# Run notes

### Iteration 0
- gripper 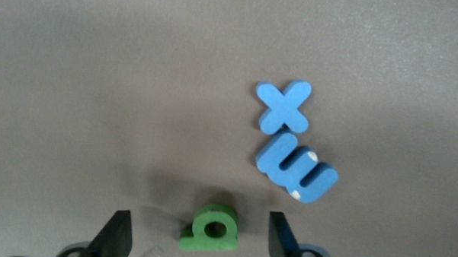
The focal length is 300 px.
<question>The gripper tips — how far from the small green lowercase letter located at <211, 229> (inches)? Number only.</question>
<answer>0.3</answer>

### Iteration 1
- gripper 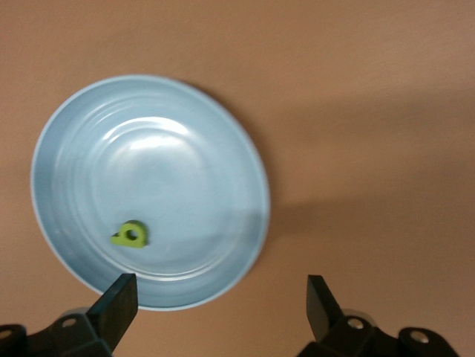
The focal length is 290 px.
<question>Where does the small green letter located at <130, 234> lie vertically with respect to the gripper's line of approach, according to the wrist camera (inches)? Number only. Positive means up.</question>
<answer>0.2</answer>

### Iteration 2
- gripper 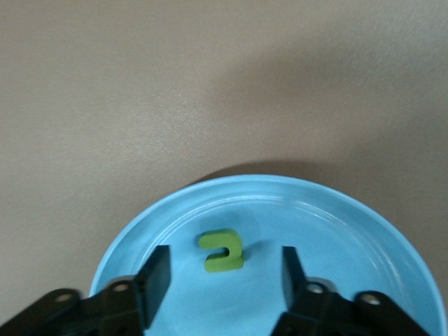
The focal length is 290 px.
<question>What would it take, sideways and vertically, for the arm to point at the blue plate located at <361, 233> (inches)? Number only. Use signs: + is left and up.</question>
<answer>(-3.0, 0.9)</answer>
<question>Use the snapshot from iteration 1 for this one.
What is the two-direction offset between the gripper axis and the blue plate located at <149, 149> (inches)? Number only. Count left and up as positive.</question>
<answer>(2.6, 3.2)</answer>
